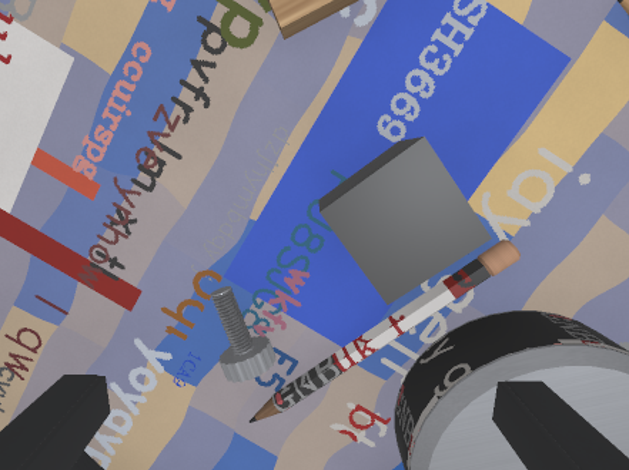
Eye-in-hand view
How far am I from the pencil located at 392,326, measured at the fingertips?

Approx. 5.0 cm.

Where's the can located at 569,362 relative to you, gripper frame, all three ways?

Right: 7.4 cm, up: 0.6 cm and forward: 0.9 cm.

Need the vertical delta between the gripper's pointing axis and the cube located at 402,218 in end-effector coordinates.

Up: 4.5 cm.

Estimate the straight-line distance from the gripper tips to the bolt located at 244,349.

Approx. 3.9 cm.

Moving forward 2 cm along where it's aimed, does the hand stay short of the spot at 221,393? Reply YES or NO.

YES.

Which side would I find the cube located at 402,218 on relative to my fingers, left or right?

Right.

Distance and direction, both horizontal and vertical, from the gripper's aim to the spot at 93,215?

Left: 7.4 cm and up: 3.9 cm.

